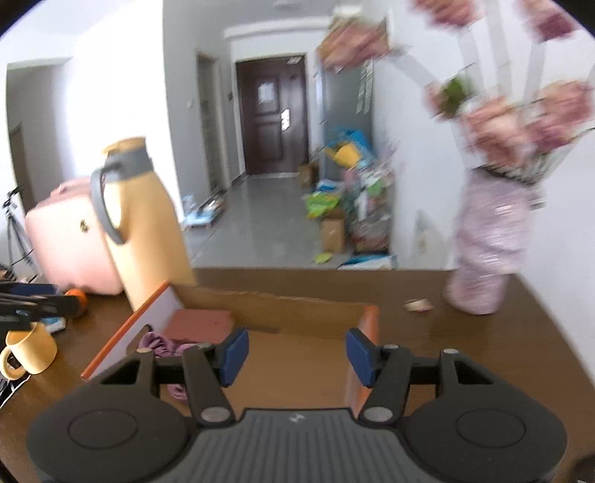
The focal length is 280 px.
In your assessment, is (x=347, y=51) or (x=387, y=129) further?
(x=387, y=129)

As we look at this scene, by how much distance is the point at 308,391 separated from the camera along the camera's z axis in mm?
319

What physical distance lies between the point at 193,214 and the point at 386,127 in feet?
6.842

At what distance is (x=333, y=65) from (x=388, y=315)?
369mm

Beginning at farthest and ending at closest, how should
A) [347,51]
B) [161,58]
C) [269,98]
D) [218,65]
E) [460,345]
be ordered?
[269,98] > [218,65] > [161,58] > [460,345] > [347,51]

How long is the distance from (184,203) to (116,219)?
2641mm

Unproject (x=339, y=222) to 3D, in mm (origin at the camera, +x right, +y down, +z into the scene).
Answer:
(301, -339, 2014)

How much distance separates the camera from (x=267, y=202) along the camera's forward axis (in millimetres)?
3386

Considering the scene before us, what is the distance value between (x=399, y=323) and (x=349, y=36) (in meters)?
0.397

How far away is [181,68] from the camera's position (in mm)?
2186

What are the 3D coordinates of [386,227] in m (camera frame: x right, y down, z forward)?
(0.647, -0.305, 1.972)

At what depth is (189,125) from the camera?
2.623 meters

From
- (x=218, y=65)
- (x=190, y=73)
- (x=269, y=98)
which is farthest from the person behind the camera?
(x=269, y=98)

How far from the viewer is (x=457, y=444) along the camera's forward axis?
0.042 meters

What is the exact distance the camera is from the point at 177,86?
2.205m

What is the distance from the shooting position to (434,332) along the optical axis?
15.39 inches

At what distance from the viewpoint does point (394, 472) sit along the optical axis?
0.038 meters

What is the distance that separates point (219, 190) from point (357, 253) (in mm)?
2586

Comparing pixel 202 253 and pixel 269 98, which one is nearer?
pixel 202 253

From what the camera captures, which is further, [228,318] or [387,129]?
[387,129]

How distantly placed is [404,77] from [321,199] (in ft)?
4.795

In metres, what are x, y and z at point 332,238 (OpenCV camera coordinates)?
(0.254, -0.226, 2.078)

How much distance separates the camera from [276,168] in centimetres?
442.6
